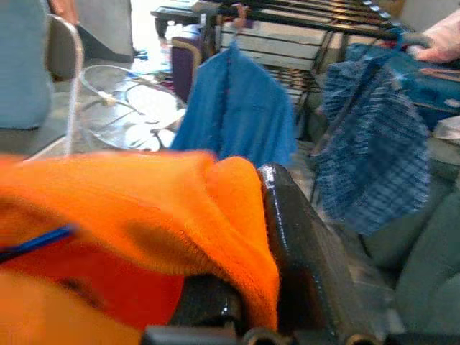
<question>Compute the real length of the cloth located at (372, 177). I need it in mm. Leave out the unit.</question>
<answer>434</answer>
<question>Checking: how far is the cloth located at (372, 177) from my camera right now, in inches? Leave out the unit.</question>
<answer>29.0</answer>
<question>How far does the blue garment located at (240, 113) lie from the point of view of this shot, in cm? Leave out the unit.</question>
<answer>69.9</answer>
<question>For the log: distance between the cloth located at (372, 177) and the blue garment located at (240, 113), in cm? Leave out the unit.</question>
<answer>37.3</answer>
